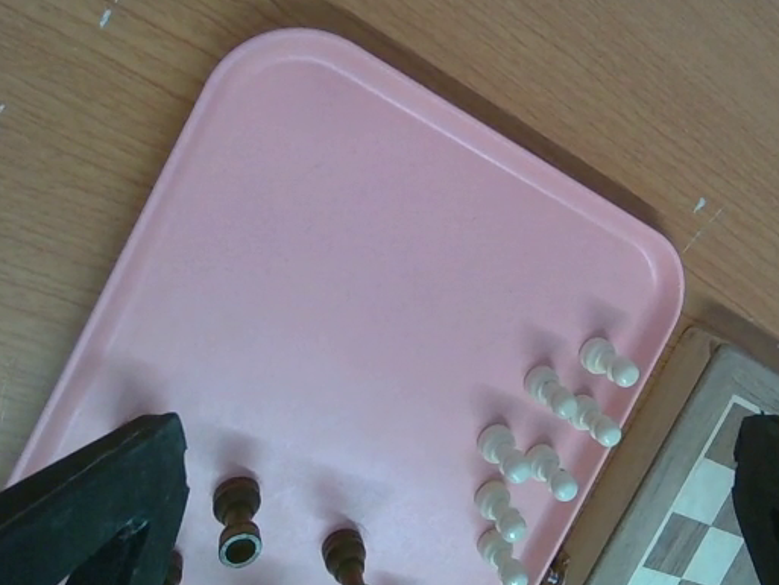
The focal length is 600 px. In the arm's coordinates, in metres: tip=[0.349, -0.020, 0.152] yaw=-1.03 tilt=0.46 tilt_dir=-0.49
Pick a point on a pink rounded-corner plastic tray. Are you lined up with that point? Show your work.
Pink rounded-corner plastic tray: pixel (345, 278)
Spot straight below the gripper: (316, 263)
Gap right in the image ≈ 0.010 m
Gap up in the image ≈ -0.006 m
Image right, in the arm's axes = (cos(yaw), sin(yaw)) = (cos(-1.03), sin(-1.03)) = (0.515, -0.857)
Image up, in the arm's axes = (-sin(yaw), cos(yaw)) = (0.857, 0.515)
Move = gap right × image right + gap up × image up = 0.010 × (0.515, -0.857) + (-0.006) × (0.857, 0.515) = (0.000, -0.012) m
Target = tip + move = (0.349, -0.020) + (0.000, -0.012) = (0.349, -0.032) m
Distance to move = √(0.000² + (-0.012)²) = 0.012 m
Lined up (within 0.02 m)? 0.012 < 0.02, so yes
